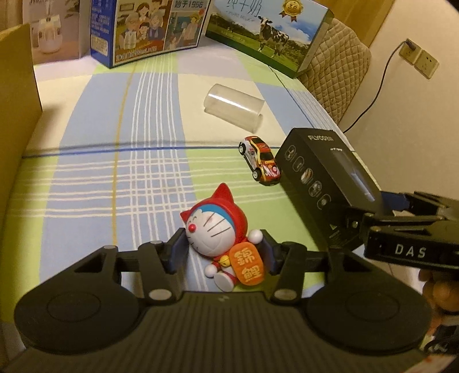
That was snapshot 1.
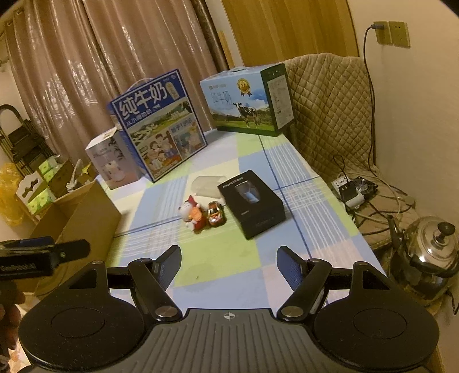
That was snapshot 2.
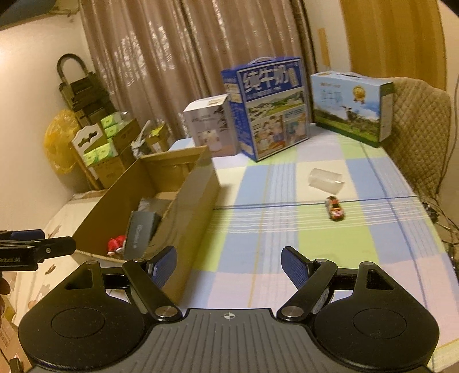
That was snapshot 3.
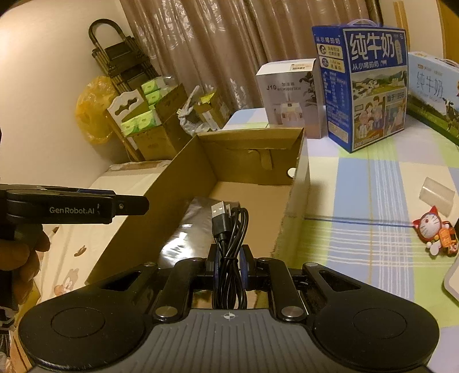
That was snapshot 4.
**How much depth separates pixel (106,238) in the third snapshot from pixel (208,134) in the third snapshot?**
238 millimeters

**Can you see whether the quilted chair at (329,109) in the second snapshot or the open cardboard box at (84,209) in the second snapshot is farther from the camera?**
the quilted chair

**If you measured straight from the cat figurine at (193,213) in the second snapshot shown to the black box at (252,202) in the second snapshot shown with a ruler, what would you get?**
121 millimeters

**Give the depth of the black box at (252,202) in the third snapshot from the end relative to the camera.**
361 millimeters

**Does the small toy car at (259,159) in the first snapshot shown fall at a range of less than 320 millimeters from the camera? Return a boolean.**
true

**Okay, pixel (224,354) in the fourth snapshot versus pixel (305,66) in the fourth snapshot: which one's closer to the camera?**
pixel (224,354) in the fourth snapshot

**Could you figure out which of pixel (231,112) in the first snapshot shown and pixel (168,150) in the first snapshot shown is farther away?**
pixel (231,112) in the first snapshot shown

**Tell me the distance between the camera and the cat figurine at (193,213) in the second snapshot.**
406 millimeters

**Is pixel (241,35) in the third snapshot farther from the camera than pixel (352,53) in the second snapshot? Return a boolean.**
true

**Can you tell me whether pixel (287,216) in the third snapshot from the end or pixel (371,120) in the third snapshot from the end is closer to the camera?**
pixel (287,216) in the third snapshot from the end

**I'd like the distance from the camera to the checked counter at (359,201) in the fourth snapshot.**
334 millimeters

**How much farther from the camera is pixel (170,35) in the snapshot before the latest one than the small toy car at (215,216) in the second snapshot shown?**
867 millimeters

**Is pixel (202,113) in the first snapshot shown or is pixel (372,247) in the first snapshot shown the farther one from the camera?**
pixel (202,113) in the first snapshot shown

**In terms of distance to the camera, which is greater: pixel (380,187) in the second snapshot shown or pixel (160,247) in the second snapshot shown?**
pixel (380,187) in the second snapshot shown

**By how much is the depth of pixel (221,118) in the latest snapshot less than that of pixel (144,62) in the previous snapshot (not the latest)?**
303 millimeters

